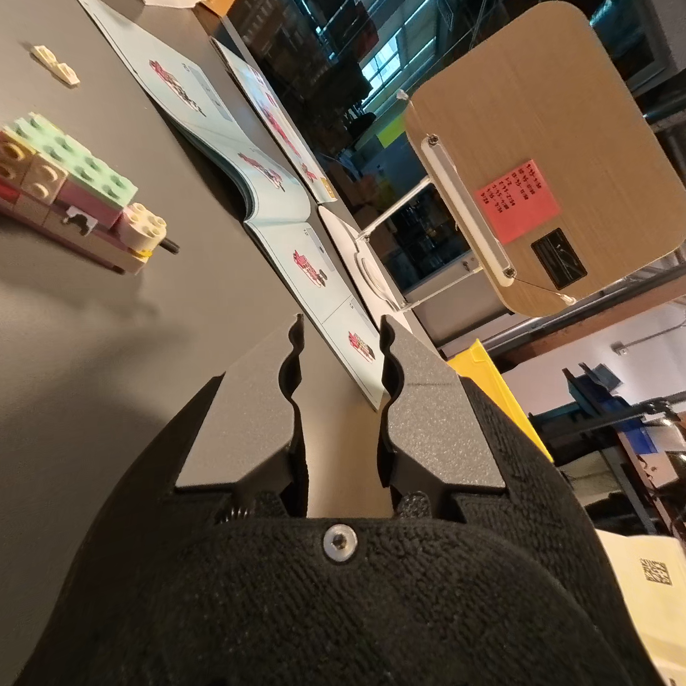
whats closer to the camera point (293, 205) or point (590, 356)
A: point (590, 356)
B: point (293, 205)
B
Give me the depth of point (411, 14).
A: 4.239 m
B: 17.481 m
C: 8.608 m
A
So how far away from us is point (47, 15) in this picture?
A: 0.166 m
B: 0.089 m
A
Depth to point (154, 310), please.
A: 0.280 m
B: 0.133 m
B
